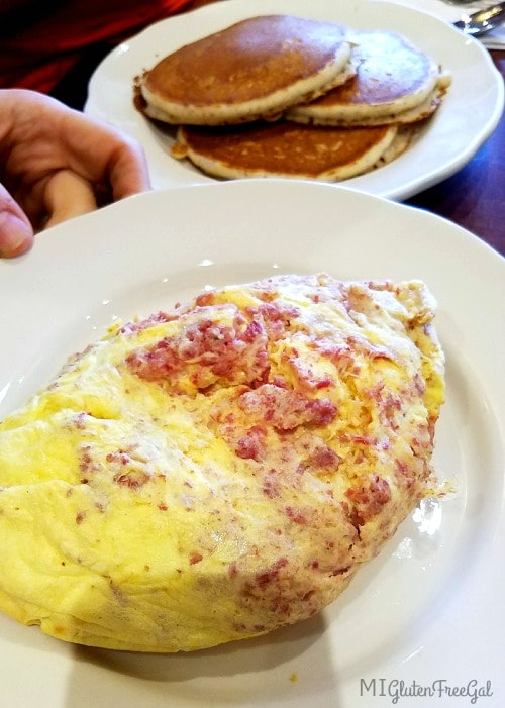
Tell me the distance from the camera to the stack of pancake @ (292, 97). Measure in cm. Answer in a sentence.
That's 47.9 cm.
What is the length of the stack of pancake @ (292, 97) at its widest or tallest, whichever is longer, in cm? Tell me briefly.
Roughly 17.0 cm at its longest.
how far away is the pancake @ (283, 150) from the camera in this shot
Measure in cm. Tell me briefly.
Maybe 48.0 cm.
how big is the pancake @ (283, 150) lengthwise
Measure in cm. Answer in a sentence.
I'd put the pancake @ (283, 150) at 12.0 cm.
